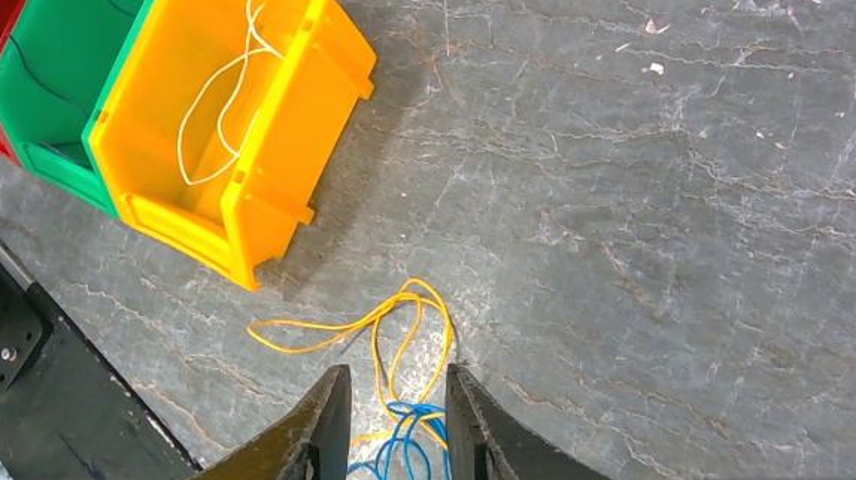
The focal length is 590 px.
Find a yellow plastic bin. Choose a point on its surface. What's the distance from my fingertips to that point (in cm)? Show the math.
Where the fingertips would meet: at (395, 381), depth ≈ 14.9 cm
Yellow plastic bin: at (236, 219), depth ≈ 31.1 cm
Ahead = object depth - fingertip depth = 31.1 - 14.9 = 16.2 cm
Right of the fingertips ≈ -8.7 cm
Down from the fingertips ≈ -6.6 cm
Distance = √(ahead² + right² + down²) = √(16.2² + (-8.7)² + (-6.6)²) = 19.5 cm
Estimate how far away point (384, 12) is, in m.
0.384
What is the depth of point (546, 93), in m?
0.333
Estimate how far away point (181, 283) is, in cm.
40.9
